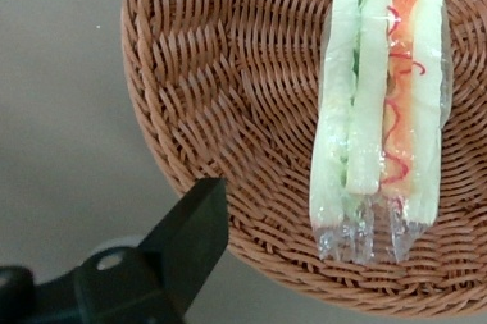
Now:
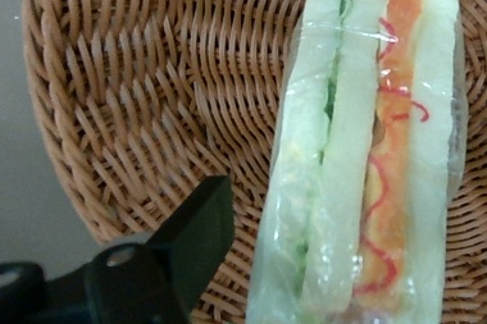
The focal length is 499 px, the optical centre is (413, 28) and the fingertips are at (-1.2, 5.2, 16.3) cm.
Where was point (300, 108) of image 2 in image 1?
[335, 68]
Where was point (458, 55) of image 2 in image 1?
[444, 29]
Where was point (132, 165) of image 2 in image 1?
[199, 134]
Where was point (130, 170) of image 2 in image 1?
[198, 138]
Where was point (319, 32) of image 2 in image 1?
[345, 18]
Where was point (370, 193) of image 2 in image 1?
[387, 123]
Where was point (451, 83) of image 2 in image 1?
[440, 48]
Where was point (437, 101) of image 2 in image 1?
[431, 61]
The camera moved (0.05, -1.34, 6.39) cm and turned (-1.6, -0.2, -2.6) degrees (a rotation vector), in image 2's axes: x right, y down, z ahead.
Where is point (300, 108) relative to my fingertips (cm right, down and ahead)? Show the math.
In image 1: (335, 68)
Lens distortion: small
Without the rotation = (335, 68) rotated by (1.6, 0.2, 2.6) degrees = (336, 50)
Parallax in y = 50 - 108 = -58 px
Pixels from centre = 50 - 28 = 22 px
Depth = (focal length · move down - pixels from centre · move ahead) / parallax = (499 · (-1.34) - 22 · 6.39) / (-58) = (-668.66 - 140.58) / (-58) = -809.24 / (-58) = 14.0 cm
Right of the camera = (x - centre x) · depth / focal length = (300 - 413) · 14.0 / 499 = -3.2 cm
Down from the camera = (y - centre y) · depth / focal length = (108 - 28) · 14.0 / 499 = 2.2 cm
Offset = (right, down, depth) - fingertips = (-3.2, 2.2, 14.0) - (-1.2, 5.2, 16.3) = (-2.0, -3.0, -2.3) cm
Is that point where the fingertips would close? no
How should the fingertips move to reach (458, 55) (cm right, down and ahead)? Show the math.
In image 1: (444, 29)
Lens distortion: small
Without the rotation = (444, 29) rotated by (1.6, 0.2, 2.6) degrees = (446, 17)
Parallax in y = 17 - 55 = -38 px
Pixels from centre = 17 - 28 = -11 px
Depth = (focal length · move down - pixels from centre · move ahead) / parallax = (499 · (-1.34) - (-11) · 6.39) / (-38) = (-668.66 - (-70.29)) / (-38) = -598.37 / (-38) = 15.7 cm
Right of the camera = (x - centre x) · depth / focal length = (458 - 413) · 15.7 / 499 = 1.4 cm
Down from the camera = (y - centre y) · depth / focal length = (55 - 28) · 15.7 / 499 = 0.8 cm
Offset = (right, down, depth) - fingertips = (1.4, 0.8, 15.7) - (-1.2, 5.2, 16.3) = (2.6, -4.4, -0.6) cm
Is that point where the fingertips would close? no
